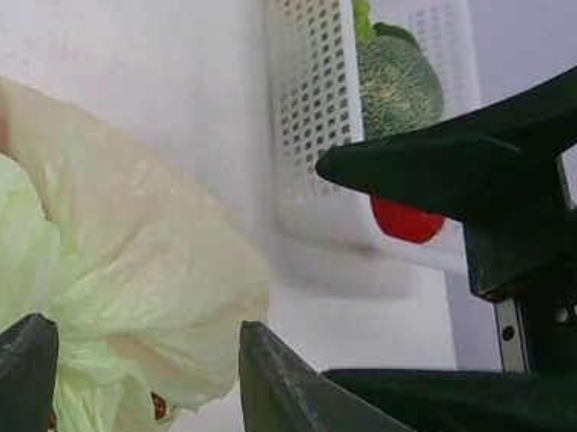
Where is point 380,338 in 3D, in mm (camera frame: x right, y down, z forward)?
(91, 126, 700)

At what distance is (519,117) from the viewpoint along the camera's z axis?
0.26m

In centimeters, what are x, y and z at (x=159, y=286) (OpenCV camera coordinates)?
(-5.2, 2.9, 26.4)

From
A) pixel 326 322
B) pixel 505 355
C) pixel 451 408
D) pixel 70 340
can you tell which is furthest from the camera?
pixel 326 322

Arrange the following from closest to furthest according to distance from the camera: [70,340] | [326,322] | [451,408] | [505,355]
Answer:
[451,408] → [70,340] → [505,355] → [326,322]

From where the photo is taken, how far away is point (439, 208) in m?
0.30

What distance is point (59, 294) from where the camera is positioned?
0.23 m

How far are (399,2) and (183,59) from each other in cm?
34.1

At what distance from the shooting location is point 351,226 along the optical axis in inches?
21.28

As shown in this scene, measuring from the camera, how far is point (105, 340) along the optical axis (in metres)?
0.26

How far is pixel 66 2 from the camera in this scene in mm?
434

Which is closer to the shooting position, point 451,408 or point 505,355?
point 451,408

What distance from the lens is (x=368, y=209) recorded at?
20.62 inches

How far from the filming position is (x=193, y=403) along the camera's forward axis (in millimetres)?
310

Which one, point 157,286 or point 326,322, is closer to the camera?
point 157,286

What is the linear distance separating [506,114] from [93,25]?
0.977 feet

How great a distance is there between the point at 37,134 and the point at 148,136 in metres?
0.22

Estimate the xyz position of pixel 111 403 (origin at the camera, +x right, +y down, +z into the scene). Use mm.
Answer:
(-77, 82, 278)

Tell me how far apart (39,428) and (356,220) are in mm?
418

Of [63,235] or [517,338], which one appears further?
[517,338]

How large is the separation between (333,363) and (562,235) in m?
0.39

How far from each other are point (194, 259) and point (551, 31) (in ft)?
2.33

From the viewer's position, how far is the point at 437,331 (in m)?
0.81
